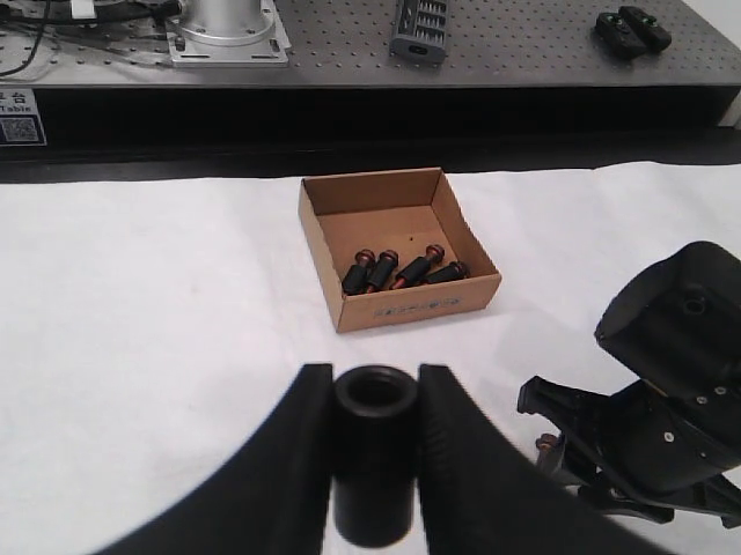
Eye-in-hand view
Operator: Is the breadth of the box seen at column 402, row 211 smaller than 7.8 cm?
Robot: no
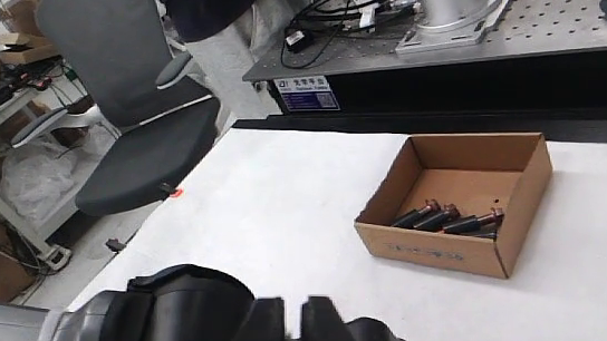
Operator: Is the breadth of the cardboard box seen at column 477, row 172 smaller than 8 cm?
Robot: no
